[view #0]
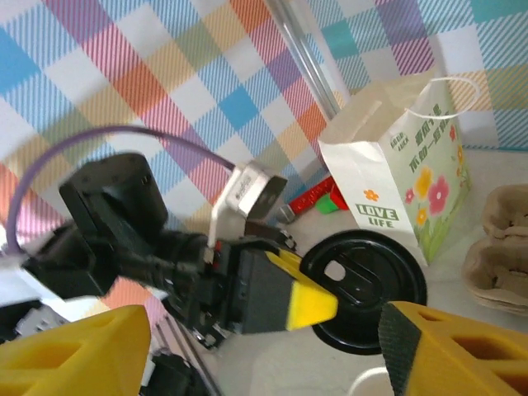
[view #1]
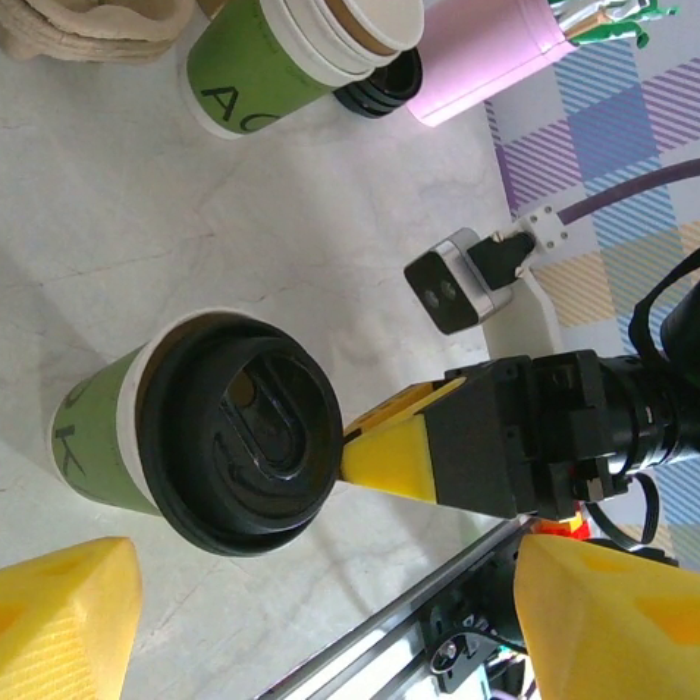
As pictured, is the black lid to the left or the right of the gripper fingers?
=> left
